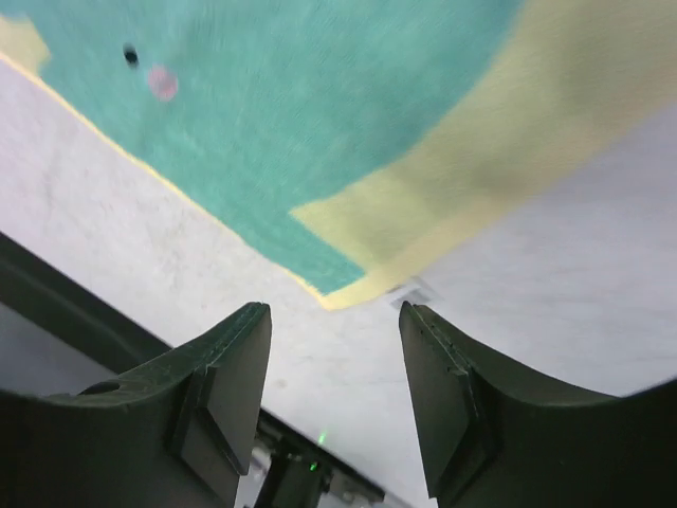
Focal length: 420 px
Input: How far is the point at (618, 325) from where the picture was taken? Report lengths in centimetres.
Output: 22.5cm
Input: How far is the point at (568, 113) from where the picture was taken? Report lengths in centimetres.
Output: 16.8cm
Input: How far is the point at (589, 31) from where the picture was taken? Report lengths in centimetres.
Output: 14.9cm
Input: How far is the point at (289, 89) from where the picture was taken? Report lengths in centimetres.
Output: 19.6cm
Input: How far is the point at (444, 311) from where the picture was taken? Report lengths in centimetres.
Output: 25.7cm
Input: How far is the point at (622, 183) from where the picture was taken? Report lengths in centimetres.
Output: 17.9cm
